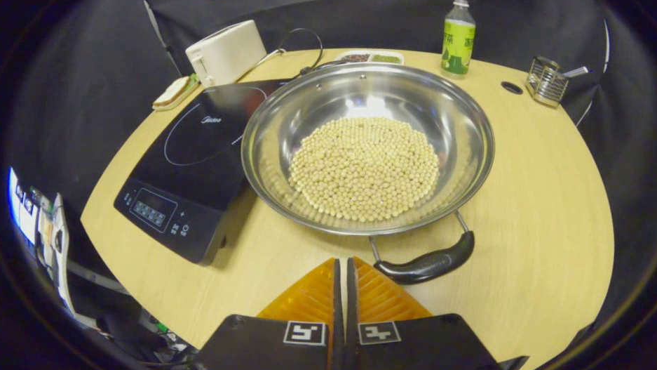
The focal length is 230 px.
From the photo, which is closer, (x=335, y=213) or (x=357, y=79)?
(x=335, y=213)

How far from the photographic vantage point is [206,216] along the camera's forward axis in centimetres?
22.2

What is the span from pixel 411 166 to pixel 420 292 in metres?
0.158

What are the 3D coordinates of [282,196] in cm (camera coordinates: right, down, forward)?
(-4.6, 1.3, 22.6)

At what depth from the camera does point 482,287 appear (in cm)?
16.3

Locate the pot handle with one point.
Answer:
(428,265)

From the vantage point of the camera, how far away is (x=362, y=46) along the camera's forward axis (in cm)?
59.8

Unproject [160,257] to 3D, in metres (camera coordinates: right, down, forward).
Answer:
(-0.248, 0.124, 0.248)

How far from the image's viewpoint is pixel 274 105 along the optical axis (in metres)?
0.275

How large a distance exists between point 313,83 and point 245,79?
35.3 cm

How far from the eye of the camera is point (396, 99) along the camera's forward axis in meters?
0.292

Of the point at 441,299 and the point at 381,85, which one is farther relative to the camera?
the point at 381,85

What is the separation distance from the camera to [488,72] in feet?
1.243

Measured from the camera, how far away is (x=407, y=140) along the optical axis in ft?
0.898

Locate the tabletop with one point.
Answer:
[542, 196]

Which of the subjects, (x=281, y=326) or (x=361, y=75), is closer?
(x=281, y=326)

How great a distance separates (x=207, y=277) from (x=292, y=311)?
0.642ft

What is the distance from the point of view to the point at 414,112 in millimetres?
283

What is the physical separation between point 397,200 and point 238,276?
200mm
